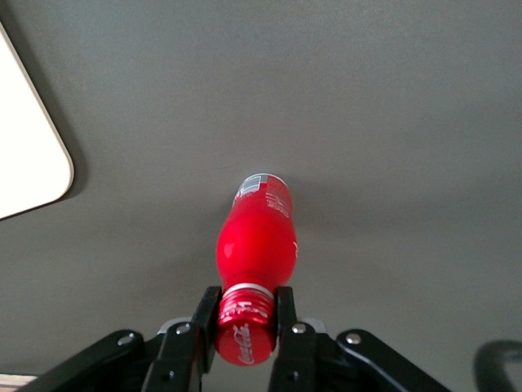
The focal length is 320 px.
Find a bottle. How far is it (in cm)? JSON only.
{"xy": [256, 249], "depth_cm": 16.0}
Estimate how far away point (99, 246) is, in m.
0.309
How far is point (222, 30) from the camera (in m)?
0.253
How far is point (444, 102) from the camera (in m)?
0.268
